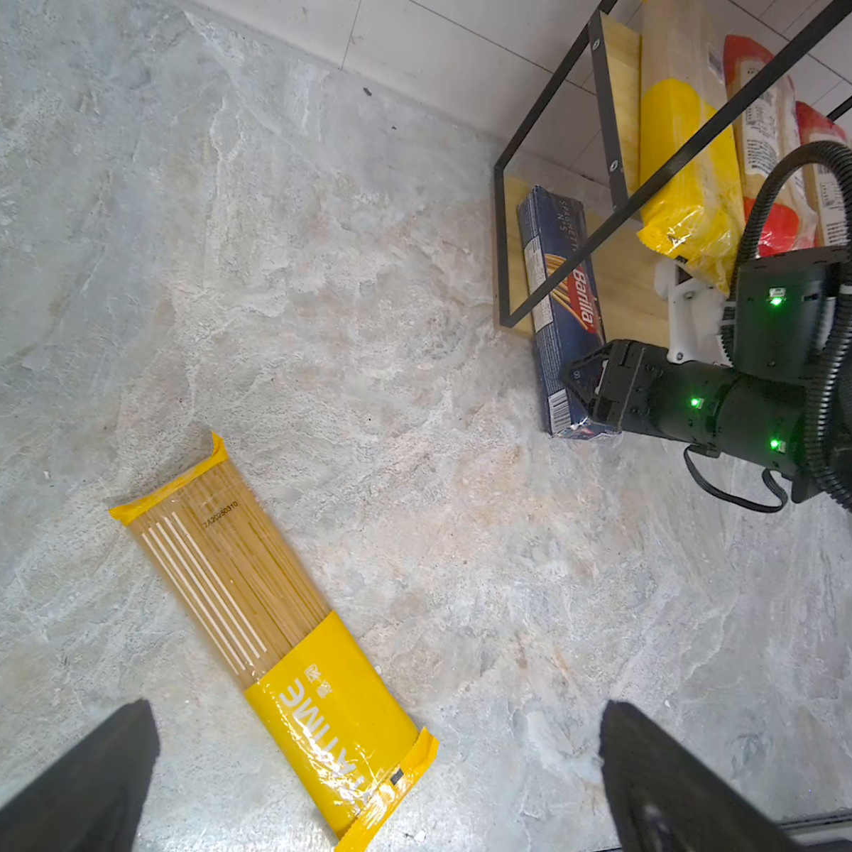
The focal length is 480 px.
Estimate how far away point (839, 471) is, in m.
0.251
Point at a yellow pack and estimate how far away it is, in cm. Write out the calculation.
Pixel: (360, 755)
Edges: (165, 485), (395, 807)
Apparent size = √((395 - 165)² + (807 - 485)²) = 396 px
Actual size ≈ 25.8 cm
Depth = focal length × actual size / apparent size = 480 × 25.8 / 396 = 31.3 cm
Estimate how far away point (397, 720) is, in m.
0.341
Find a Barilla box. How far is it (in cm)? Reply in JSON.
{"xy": [568, 326], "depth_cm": 48.9}
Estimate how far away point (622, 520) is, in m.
0.509
